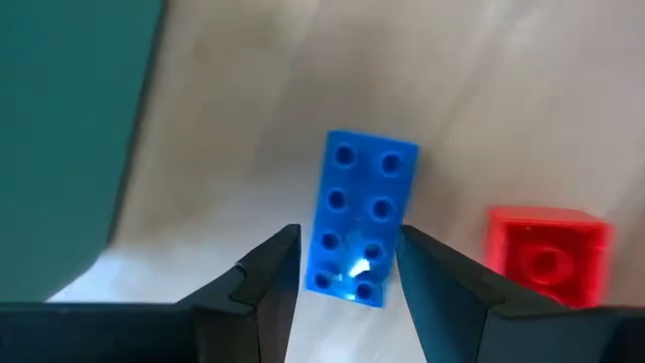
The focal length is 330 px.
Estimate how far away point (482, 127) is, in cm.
12.4
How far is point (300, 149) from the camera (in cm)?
13.9
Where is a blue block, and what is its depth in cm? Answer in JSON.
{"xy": [370, 161], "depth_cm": 11.0}
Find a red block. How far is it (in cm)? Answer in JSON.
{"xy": [547, 241], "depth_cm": 11.0}
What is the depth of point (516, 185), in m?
0.125
